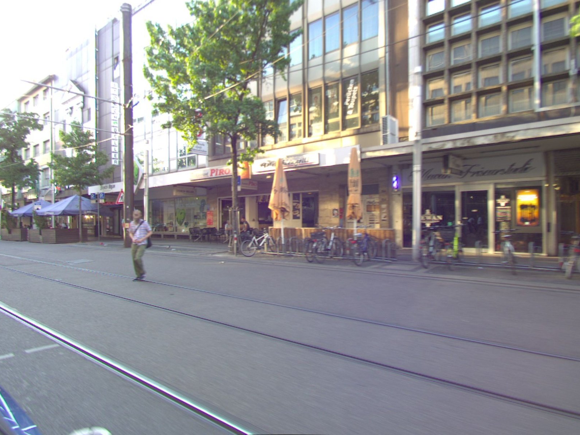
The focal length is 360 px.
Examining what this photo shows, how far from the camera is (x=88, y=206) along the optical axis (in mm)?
26673

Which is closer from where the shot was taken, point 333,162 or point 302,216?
point 333,162

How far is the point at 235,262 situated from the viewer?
41.2ft

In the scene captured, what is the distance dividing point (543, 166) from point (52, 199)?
35919mm

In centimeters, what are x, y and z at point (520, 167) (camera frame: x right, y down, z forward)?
(769, -162, 1213)

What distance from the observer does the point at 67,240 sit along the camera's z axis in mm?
25034

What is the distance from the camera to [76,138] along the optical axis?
2412cm

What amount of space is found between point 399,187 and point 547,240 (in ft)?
17.1

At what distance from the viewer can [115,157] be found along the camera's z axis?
94.3 feet

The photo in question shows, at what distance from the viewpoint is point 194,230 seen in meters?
25.0

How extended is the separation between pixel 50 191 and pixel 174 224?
1596cm

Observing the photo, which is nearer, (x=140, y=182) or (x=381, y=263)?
(x=381, y=263)

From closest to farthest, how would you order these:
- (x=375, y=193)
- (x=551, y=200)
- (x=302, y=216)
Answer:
(x=551, y=200)
(x=375, y=193)
(x=302, y=216)

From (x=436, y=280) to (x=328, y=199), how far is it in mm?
8912

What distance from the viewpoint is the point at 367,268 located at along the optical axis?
1009 cm

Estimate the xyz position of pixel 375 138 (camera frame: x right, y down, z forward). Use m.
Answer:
(3.57, -3.20, 15.09)

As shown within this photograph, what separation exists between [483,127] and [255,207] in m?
12.1

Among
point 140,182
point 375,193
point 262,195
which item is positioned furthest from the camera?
point 140,182

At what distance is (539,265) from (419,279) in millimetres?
3564

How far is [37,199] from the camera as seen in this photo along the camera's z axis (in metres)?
34.3

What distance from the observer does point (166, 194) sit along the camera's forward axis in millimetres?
25440

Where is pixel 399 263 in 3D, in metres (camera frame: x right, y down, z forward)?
(3.31, 1.35, 10.95)

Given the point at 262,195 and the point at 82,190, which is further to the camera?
the point at 82,190
